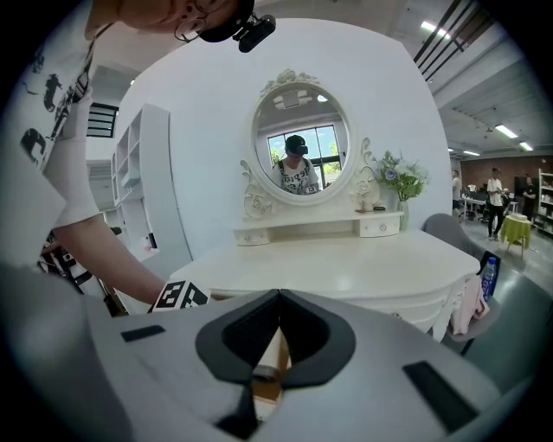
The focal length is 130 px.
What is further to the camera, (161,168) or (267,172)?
(161,168)

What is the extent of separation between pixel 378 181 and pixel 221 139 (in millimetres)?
831

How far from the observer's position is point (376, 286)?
0.217m

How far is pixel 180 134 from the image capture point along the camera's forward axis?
29.66 inches

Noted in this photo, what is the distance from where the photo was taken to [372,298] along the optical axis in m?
0.197

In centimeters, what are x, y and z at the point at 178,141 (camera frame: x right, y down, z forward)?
(-74.1, -60.5, 77.1)

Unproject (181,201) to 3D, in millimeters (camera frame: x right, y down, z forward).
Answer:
(-732, -148, 878)

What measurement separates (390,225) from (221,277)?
2.040 ft

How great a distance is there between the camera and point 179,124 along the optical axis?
2.430ft

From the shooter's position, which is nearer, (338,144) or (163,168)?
(338,144)

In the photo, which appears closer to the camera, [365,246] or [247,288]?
[247,288]

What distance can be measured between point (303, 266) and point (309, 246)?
0.464 feet

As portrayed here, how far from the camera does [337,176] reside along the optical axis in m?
0.542

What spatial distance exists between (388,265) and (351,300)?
0.157m

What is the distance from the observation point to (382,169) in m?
0.407

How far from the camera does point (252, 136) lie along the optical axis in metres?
0.582

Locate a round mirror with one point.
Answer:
(300,142)

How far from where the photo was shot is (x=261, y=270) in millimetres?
382
